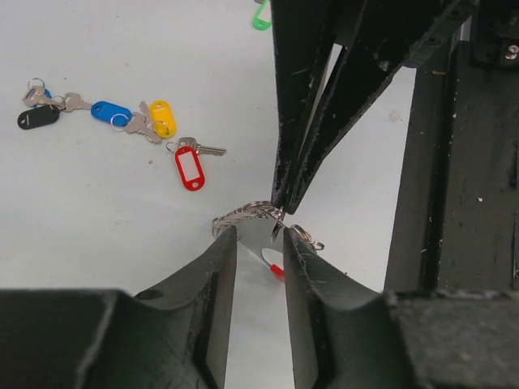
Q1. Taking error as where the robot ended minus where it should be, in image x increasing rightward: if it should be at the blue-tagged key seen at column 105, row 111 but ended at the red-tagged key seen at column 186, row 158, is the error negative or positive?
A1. positive

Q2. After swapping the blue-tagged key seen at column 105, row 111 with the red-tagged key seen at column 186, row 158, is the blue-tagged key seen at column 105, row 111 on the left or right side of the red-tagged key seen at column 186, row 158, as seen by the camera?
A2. right

